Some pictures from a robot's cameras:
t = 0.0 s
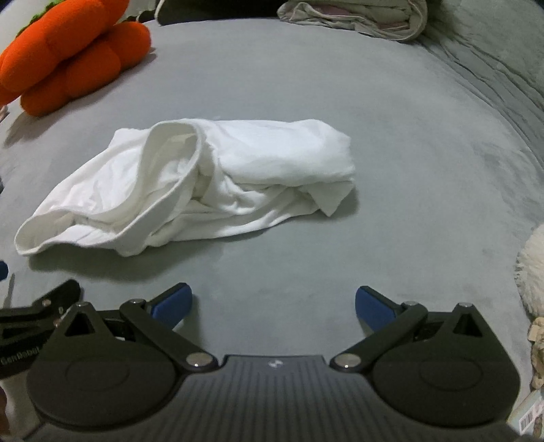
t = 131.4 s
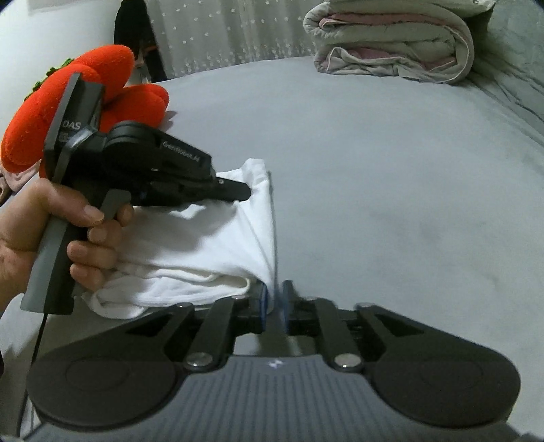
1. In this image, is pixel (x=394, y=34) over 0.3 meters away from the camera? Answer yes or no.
Yes
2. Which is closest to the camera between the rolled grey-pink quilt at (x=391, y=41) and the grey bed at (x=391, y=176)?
The grey bed
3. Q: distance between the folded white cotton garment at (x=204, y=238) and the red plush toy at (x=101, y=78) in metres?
0.360 meters
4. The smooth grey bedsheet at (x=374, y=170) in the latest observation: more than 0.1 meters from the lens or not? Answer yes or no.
Yes
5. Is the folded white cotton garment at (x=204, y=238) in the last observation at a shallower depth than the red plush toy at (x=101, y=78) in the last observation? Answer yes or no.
Yes
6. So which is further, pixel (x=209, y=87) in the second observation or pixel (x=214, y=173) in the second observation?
Pixel (x=209, y=87) in the second observation
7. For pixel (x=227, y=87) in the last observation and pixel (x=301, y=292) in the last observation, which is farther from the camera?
Pixel (x=227, y=87) in the last observation
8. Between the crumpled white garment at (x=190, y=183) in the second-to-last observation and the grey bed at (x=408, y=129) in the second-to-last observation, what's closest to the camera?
The crumpled white garment
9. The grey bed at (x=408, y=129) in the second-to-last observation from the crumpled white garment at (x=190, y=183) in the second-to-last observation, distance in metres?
0.248 meters
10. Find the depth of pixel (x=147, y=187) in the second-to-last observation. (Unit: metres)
0.136 meters
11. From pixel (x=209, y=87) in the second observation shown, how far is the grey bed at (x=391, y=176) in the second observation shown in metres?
0.699 meters
